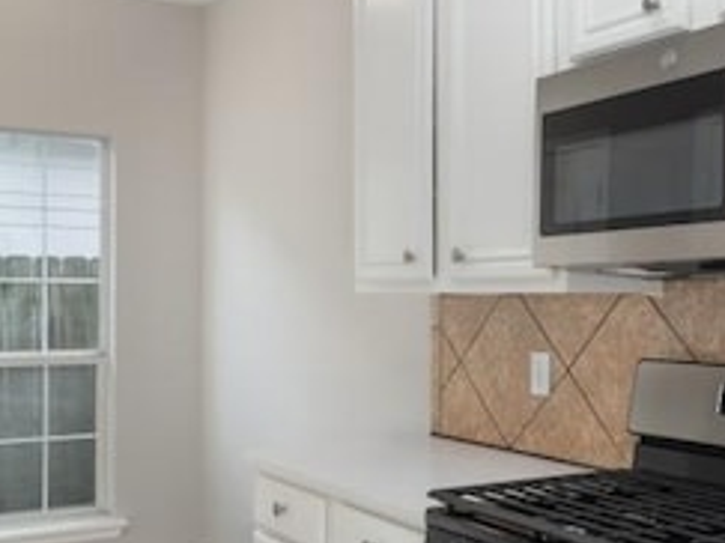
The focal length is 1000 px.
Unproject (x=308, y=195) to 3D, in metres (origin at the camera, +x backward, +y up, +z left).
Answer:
(-3.92, 0.29, 0.20)

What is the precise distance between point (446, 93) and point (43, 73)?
264 centimetres

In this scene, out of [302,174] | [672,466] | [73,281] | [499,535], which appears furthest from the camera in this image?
[73,281]

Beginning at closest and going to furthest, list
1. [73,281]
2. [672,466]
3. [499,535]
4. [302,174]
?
[499,535]
[672,466]
[302,174]
[73,281]

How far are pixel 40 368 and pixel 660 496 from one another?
3.39m

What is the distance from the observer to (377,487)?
2.18 meters

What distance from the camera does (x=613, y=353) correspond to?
7.68 feet

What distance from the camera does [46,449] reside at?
4603 mm

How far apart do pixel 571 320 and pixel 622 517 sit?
876mm

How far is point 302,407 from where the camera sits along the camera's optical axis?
12.8ft

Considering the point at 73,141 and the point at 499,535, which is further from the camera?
the point at 73,141

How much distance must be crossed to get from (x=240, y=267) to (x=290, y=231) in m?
0.53

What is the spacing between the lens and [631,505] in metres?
1.78

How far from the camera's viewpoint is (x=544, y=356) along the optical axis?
2.56 meters

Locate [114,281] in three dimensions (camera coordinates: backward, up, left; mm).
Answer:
(-4697, -56, 1139)

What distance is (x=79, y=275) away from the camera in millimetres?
4701

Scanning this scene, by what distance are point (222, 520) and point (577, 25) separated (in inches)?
127

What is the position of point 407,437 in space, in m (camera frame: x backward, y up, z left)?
(-2.98, -0.50, -0.14)

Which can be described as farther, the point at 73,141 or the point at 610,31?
the point at 73,141

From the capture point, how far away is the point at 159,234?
15.7 feet

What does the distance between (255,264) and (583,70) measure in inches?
101

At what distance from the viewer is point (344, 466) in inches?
96.3

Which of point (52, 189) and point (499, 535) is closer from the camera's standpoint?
point (499, 535)
